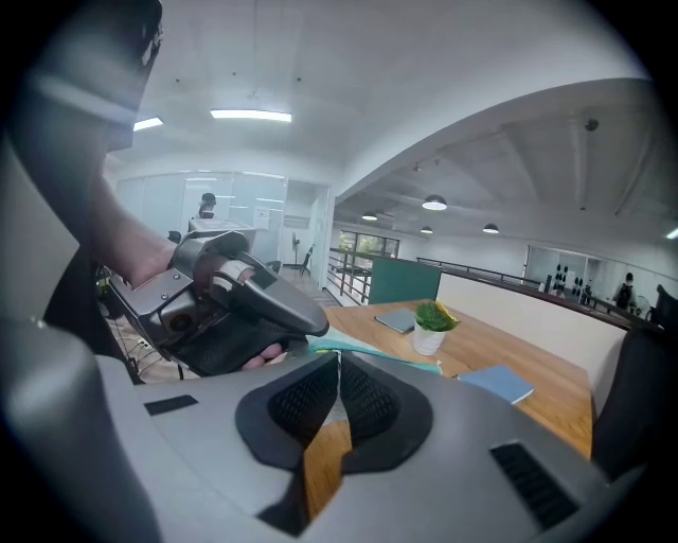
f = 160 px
Query: How far do you reckon the spot at pixel (380, 232) is from the spot at pixel (357, 238)?
Options: 5.9 ft | 2.7 ft | 1.3 ft | 0.6 ft
Result: 2.7 ft
Query: Could you estimate how far the spot at pixel (357, 238) is from the camera?
Options: 29.6 ft | 16.8 ft | 52.0 ft | 9.6 ft
Result: 16.8 ft
Query: camera to the spot at pixel (403, 221) distance pls
Options: 8.2 ft | 16.8 ft | 34.4 ft
Result: 16.8 ft
Query: If I'm looking through this camera, how far away is the spot at pixel (259, 168)?
Options: 5.7 ft | 8.6 ft
Result: 8.6 ft
